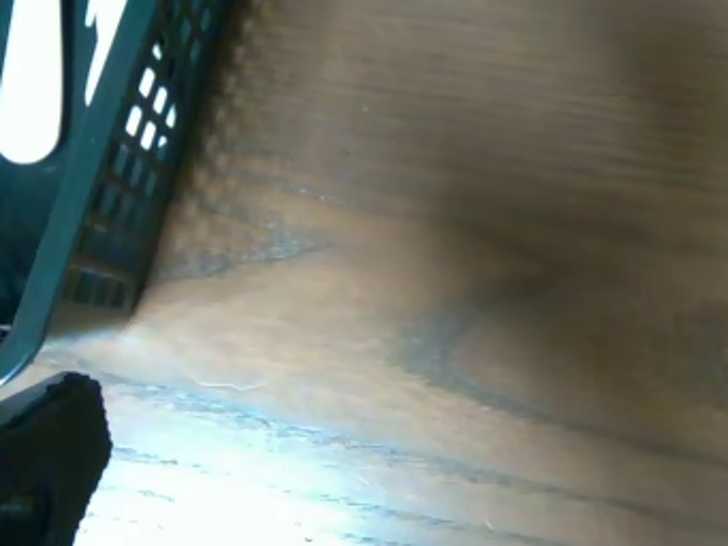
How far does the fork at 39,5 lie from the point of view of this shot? The camera is 25.6 centimeters from the fork at 39,5.
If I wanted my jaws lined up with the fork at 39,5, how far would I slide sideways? For the fork at 39,5: 14.5 centimeters to the left.
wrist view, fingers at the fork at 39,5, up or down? Nudge it up.
